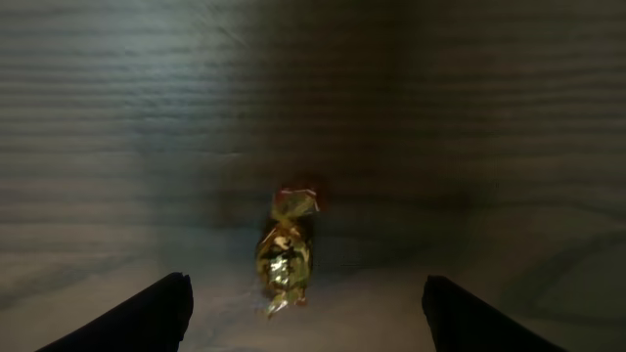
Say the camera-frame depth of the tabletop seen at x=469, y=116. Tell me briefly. 11.0 centimeters from the camera.
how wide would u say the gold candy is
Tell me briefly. About 2.0 centimeters.
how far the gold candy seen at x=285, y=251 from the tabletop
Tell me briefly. Roughly 7.9 centimeters in a straight line.
